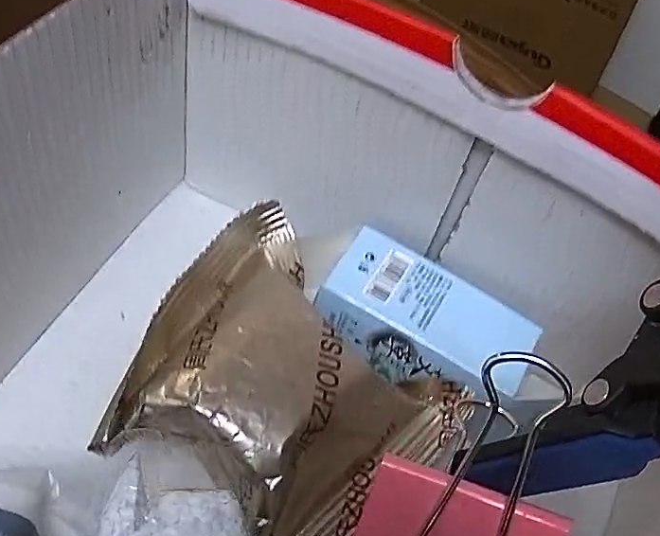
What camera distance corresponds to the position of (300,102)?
0.223m

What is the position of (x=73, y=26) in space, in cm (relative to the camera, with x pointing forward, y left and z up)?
(17.0, 6.3, 6.6)

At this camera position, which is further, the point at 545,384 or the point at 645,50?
the point at 645,50

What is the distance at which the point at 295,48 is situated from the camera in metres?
0.208

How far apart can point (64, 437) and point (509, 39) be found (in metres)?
1.523

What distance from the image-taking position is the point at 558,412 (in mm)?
158

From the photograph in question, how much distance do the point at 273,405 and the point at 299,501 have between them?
0.027m

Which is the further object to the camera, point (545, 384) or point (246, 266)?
point (545, 384)

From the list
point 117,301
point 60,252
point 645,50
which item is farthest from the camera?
point 645,50

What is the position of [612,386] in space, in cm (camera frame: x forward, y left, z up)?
(14.9, -6.4, -2.4)

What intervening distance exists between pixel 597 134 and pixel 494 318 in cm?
7.2

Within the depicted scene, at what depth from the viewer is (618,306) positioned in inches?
8.40

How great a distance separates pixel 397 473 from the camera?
0.162 metres

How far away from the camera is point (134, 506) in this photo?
141 mm

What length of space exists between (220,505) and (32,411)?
93mm

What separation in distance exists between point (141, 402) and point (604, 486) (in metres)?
0.165

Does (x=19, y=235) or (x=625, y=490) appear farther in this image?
(x=625, y=490)

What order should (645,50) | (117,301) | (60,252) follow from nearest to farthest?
(60,252)
(117,301)
(645,50)

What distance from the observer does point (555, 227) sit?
8.18 inches

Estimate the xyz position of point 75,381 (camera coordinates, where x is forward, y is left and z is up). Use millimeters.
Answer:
(216, 82, -36)

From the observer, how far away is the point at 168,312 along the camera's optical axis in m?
0.188

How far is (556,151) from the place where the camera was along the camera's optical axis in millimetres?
189

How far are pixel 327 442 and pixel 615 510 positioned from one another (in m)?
0.119
